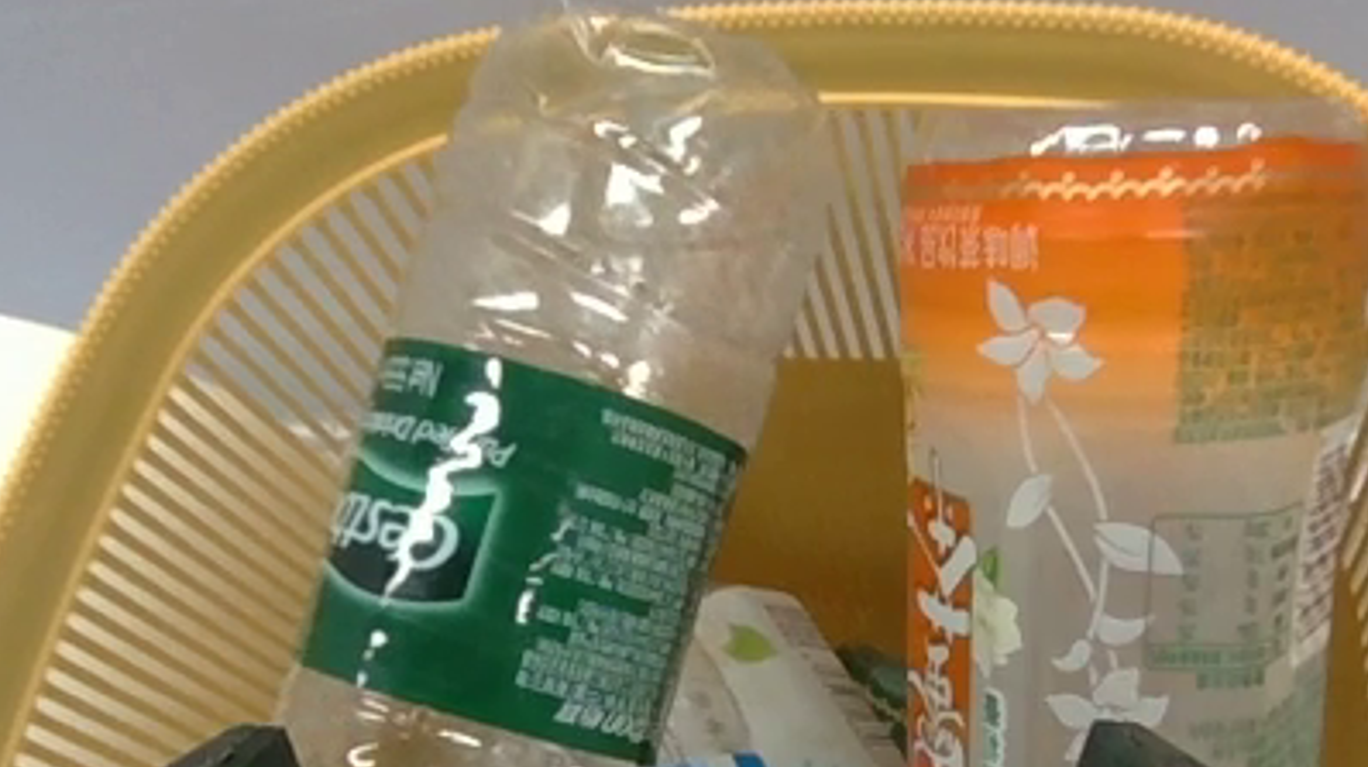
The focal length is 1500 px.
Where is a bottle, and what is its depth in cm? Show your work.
Position in the image: (630, 170)
Edge pixels: (302, 656), (649, 755)
Size in pixels = sqrt((649 - 302)^2 + (755 - 656)^2) = 361 px
Real size ≈ 5.5 cm
Depth = focal length * real size / size in pixels = 1500 * 5.5 / 361 = 22.9 cm
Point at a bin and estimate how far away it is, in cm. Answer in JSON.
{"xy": [132, 593], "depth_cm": 28.2}
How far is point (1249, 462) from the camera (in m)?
0.187
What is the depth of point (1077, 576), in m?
0.193
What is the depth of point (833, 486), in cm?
37.6
